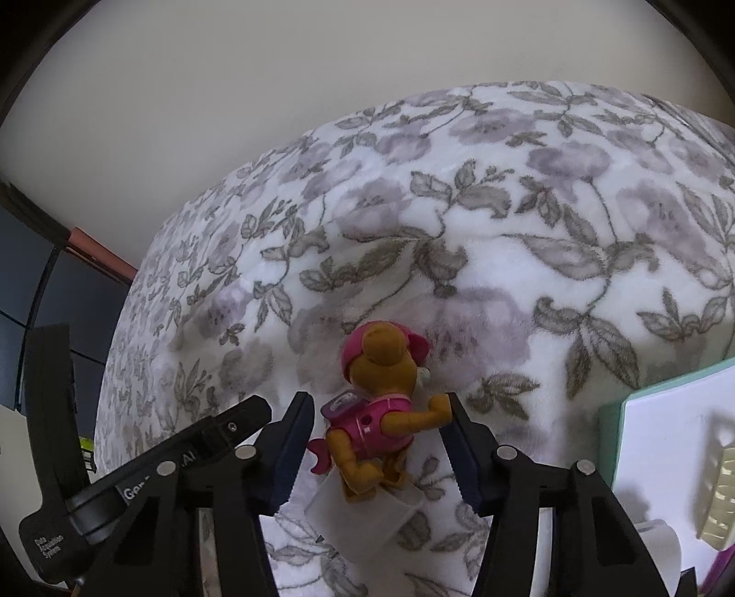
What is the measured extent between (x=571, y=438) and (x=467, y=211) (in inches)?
5.53

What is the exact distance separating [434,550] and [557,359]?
0.109m

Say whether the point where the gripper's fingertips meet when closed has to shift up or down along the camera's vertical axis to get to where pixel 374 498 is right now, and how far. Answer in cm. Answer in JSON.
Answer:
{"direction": "down", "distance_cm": 3.5}

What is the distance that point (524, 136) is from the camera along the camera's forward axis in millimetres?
163

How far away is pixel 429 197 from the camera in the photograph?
0.179 meters

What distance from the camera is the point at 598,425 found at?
91 mm

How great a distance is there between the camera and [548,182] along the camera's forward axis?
14.1 cm

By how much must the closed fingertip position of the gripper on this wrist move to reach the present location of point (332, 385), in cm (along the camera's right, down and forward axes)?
(-2.4, -0.1, 3.2)

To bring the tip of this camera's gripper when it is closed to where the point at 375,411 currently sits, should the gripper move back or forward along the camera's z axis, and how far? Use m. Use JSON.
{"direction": "back", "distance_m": 0.026}

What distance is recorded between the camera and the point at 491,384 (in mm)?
122

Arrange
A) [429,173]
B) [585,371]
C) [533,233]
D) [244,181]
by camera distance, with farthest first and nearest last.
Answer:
[244,181] > [429,173] > [533,233] > [585,371]

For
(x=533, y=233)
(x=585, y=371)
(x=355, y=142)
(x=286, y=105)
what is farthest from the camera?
(x=286, y=105)

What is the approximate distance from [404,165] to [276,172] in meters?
0.197

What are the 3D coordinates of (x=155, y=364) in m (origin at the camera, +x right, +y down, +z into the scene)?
(-0.284, 0.053, 0.288)

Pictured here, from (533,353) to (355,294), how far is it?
0.109m

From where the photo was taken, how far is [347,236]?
0.193 meters

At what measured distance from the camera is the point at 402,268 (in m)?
0.165

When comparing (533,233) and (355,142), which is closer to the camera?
(533,233)

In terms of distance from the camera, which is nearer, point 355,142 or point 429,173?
point 429,173

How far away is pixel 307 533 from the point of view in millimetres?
131

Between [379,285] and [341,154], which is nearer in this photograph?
[379,285]

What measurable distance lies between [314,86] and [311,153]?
115 mm

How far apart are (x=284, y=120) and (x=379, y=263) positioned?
13.43 inches

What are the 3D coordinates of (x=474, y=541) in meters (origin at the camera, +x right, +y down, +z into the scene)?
(0.047, 0.101, 0.096)

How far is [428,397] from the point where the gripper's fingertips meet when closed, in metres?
0.027

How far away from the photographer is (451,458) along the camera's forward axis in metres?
0.092

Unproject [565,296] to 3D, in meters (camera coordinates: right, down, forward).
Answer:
(0.097, -0.014, 0.118)
